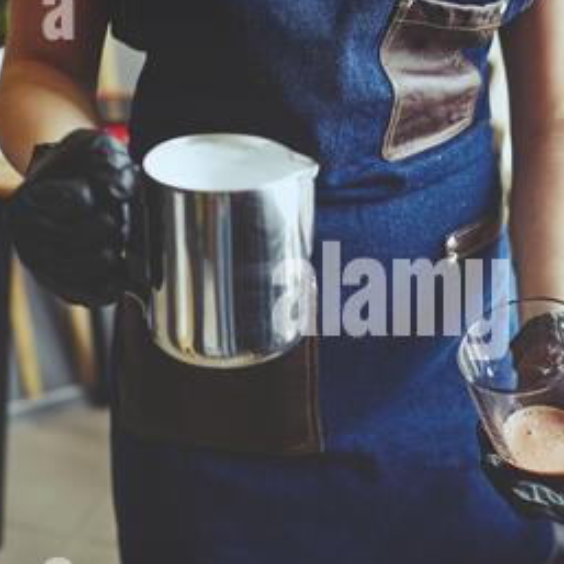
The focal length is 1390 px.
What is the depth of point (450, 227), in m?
0.883
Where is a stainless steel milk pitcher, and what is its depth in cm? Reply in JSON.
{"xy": [224, 249], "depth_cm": 76.7}
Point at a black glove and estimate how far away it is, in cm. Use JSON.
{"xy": [75, 216], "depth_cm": 74.8}
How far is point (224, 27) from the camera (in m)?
0.808
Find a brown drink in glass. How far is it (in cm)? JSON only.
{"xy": [543, 385], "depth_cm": 85.2}
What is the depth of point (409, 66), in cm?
83.7
